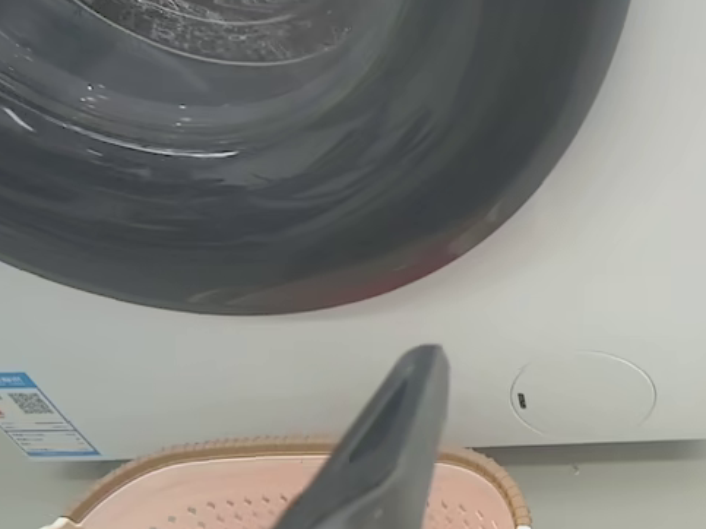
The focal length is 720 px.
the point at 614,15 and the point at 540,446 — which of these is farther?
the point at 540,446

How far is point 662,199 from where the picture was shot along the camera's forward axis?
36.0 centimetres

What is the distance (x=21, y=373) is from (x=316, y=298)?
240 mm

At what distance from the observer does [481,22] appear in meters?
0.319

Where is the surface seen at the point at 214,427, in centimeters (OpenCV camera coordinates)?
(-9.5, 11.7, 56.4)

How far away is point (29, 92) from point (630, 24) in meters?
0.321

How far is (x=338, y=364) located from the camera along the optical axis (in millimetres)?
497

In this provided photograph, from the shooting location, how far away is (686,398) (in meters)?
0.457

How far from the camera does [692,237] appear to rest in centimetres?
37.1

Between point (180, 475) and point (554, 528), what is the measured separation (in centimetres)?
24.4

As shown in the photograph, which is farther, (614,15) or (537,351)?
(537,351)

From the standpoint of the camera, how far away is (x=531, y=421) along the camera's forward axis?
500 mm

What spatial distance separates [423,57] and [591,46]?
8.4cm

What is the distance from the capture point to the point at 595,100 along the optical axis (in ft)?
1.099

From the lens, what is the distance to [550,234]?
391 millimetres

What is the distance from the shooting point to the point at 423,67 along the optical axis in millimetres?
351

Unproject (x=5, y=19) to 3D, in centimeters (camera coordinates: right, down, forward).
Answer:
(-17.4, -12.7, 44.8)

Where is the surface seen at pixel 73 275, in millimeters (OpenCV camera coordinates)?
(-143, 7, 450)

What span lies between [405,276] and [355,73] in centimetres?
10.7

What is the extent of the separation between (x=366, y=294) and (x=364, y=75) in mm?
118
